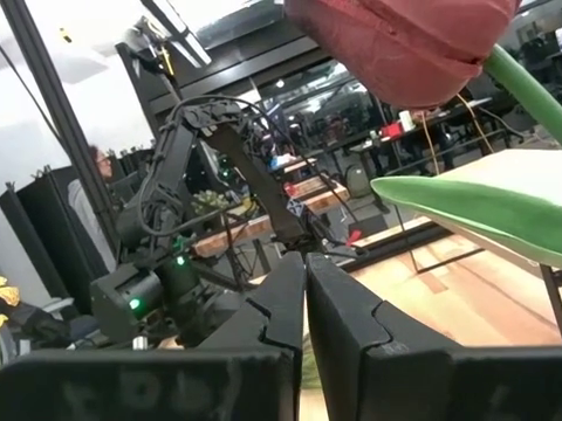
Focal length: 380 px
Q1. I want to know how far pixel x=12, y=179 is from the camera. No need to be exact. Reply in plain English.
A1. Close to 3581 mm.

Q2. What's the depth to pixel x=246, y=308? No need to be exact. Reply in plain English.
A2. Pixel x=246, y=308 sits about 73 mm away.

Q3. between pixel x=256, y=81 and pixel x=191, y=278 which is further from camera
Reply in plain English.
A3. Pixel x=256, y=81 is further away.

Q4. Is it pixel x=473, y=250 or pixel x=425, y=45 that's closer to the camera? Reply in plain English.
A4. Pixel x=425, y=45 is nearer.

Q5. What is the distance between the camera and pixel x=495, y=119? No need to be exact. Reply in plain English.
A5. 4012 mm.

